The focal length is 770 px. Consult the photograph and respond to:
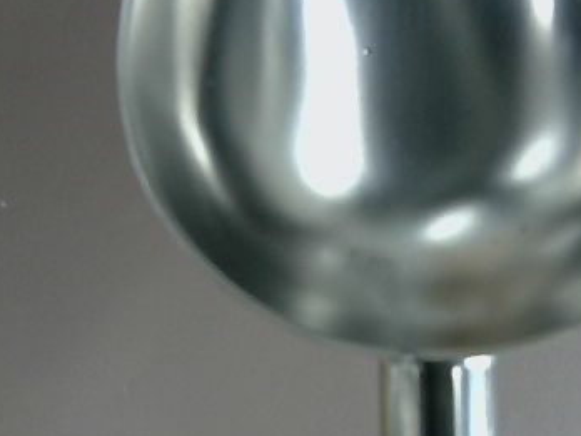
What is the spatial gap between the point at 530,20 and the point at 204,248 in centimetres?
6.6

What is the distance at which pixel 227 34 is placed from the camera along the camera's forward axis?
0.127 m

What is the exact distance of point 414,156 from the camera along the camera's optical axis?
12.2 centimetres

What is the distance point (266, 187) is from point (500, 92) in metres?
0.041

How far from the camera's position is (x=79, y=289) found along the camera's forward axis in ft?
1.111

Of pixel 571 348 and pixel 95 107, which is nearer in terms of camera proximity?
pixel 95 107

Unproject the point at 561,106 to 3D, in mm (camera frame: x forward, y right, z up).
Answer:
(127, 46, 19)

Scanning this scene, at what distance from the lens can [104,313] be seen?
340mm

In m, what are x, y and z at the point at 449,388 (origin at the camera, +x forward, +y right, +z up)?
(0.088, 0.018, -0.020)

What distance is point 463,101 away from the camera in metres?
0.123

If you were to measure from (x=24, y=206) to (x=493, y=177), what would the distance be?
0.829 ft

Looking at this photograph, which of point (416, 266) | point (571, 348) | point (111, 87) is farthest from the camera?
point (571, 348)

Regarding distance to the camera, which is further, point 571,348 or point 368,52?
point 571,348

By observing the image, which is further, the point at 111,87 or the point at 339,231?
the point at 111,87

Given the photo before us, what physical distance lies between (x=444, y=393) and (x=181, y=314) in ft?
0.863

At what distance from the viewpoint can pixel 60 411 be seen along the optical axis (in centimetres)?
34.7

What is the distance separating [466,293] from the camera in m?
0.122

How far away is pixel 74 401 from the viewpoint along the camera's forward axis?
0.347 metres

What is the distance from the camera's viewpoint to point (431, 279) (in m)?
0.121

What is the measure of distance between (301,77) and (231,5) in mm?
17

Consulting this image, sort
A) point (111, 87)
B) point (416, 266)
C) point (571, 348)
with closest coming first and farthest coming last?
point (416, 266), point (111, 87), point (571, 348)

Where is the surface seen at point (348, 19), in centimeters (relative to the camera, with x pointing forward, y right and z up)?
(12.3, 0.9, 3.1)
